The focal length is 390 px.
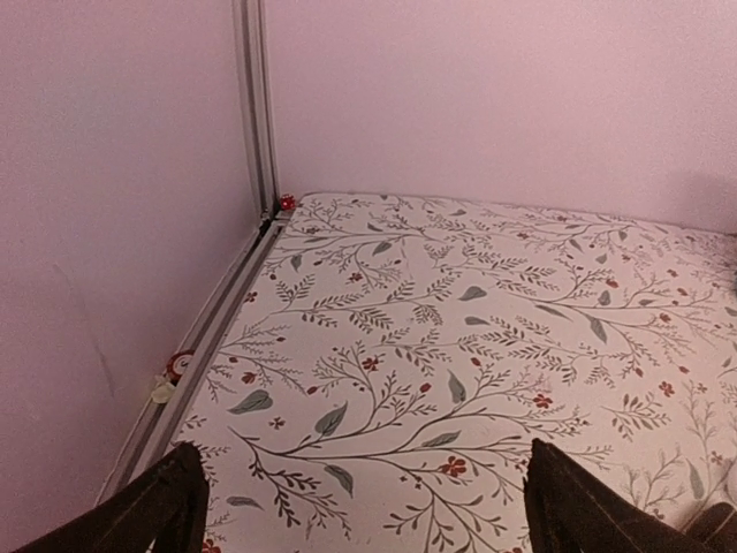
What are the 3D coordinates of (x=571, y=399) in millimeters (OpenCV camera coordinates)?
(162, 100, 268)

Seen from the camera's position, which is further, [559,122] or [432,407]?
[559,122]

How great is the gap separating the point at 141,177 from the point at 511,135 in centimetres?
44.1

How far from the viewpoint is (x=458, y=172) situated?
520 mm

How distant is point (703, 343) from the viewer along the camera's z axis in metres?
0.299

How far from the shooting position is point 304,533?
195 mm

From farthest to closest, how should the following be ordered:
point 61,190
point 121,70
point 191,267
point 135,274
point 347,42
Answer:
1. point 347,42
2. point 191,267
3. point 135,274
4. point 121,70
5. point 61,190

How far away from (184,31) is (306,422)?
370 millimetres

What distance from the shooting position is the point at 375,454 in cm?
24.1

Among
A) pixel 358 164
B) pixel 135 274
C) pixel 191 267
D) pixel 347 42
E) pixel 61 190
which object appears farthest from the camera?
pixel 358 164

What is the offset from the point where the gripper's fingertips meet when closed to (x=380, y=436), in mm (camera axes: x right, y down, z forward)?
(11, 61, 159)

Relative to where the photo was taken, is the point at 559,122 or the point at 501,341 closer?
the point at 501,341

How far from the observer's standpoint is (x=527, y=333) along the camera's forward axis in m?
0.329

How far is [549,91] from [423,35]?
0.178m

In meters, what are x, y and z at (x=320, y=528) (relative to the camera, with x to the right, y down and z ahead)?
(-0.026, 0.153, 0.199)

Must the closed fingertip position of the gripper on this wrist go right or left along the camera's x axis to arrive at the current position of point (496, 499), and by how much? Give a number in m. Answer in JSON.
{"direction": "right", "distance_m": 0.083}

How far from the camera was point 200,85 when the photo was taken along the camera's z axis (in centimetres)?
36.3

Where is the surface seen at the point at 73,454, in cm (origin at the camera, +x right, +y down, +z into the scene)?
(-21.6, 13.6, 21.4)

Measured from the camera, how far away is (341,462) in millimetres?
236

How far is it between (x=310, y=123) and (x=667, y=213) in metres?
0.567

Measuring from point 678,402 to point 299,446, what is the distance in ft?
1.026

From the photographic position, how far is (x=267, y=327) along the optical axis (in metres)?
0.339

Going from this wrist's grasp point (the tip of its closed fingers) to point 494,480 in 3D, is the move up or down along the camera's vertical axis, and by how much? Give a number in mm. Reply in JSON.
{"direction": "down", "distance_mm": 84}

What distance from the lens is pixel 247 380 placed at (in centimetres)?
29.0

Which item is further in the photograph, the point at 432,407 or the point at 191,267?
the point at 191,267

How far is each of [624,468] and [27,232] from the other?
428 mm

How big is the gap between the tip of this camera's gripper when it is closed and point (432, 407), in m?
0.190
